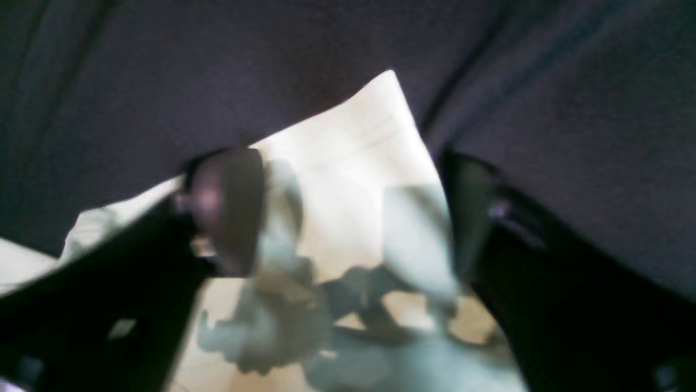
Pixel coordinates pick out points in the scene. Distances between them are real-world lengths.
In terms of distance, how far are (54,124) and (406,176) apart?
6.88 inches

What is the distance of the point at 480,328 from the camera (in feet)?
0.353

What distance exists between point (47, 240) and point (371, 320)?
0.176 m

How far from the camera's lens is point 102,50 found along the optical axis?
0.136 metres

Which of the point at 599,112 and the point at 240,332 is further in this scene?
the point at 240,332

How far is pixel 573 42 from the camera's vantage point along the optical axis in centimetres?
9.5

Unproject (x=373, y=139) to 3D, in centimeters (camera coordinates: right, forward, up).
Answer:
(1.0, 11.3, 2.2)

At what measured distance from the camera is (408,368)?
11.6 cm

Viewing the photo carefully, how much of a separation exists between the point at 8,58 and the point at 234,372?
197 mm

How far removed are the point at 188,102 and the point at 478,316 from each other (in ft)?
0.474

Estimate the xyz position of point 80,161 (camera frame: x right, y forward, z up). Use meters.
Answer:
(-0.132, 0.145, 0.017)

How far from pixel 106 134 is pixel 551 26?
0.187 meters

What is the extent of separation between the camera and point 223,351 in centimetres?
13.7

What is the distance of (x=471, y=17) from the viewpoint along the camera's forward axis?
0.100 m

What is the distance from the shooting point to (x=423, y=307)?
0.112m

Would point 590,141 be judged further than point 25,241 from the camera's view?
No

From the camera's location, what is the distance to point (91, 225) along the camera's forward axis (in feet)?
0.482

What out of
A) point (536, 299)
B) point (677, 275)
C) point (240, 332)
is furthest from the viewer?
point (240, 332)

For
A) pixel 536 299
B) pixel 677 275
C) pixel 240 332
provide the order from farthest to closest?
pixel 240 332
pixel 677 275
pixel 536 299

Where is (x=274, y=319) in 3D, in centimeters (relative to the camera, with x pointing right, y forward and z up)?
(-3.2, 12.9, -5.3)

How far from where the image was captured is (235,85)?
4.82 inches

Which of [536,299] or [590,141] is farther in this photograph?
[590,141]

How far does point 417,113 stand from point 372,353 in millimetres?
95
